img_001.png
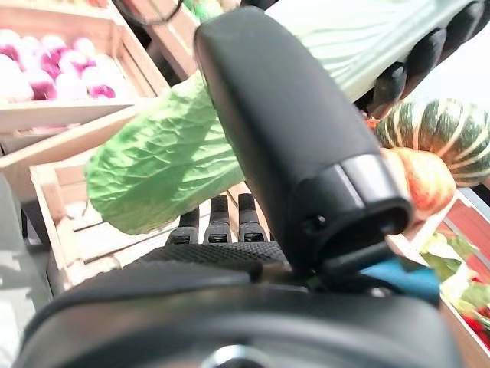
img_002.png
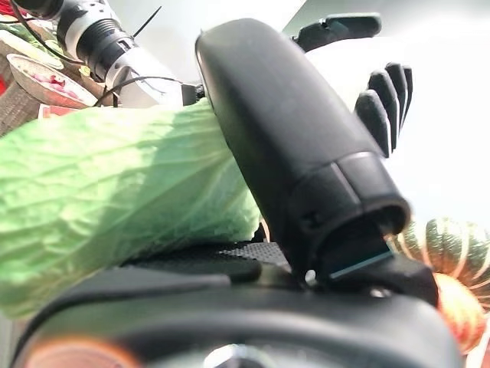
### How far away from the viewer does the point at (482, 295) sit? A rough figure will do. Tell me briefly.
Approximately 0.41 m.

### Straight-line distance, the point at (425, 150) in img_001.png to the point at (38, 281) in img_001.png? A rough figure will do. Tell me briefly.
Roughly 1.01 m in a straight line.

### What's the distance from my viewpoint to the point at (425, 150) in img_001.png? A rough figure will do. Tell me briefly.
Roughly 0.44 m from the viewpoint.

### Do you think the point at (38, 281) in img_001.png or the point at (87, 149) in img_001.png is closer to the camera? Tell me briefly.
Looks like the point at (87, 149) in img_001.png.

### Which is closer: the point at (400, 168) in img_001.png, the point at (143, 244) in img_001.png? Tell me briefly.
Looks like the point at (400, 168) in img_001.png.

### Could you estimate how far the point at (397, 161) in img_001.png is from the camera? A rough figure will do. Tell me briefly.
Approximately 0.39 m.

